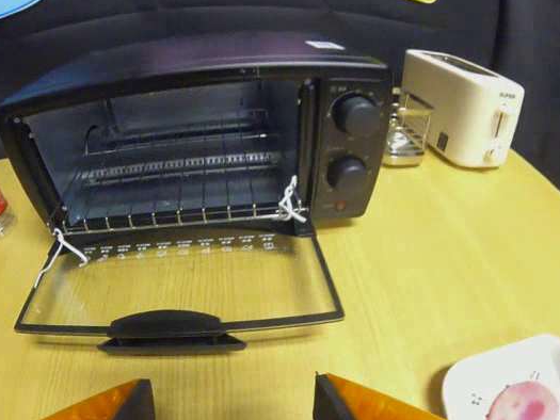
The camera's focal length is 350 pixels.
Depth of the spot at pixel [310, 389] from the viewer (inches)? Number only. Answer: 9.1
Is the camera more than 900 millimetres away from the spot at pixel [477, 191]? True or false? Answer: false
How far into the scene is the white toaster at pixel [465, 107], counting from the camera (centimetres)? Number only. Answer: 44.0
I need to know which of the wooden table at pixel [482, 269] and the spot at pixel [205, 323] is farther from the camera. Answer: wooden table at pixel [482, 269]
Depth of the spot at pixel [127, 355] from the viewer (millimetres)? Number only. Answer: 246
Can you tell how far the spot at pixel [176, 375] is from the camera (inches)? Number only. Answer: 9.2
